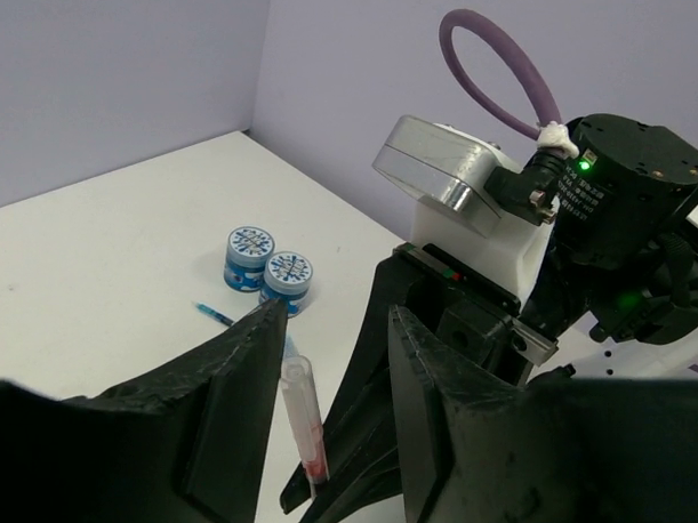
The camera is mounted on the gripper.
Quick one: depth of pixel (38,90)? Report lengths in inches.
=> 22.7 in or so.
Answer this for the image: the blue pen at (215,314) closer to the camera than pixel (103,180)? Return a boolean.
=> true
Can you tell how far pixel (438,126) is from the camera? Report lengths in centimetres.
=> Its depth is about 15.6 cm.
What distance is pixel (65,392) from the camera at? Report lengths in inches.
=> Its depth is about 18.6 in.
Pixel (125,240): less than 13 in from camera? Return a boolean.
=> false
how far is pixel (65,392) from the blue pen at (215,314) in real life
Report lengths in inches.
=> It's about 7.3 in.
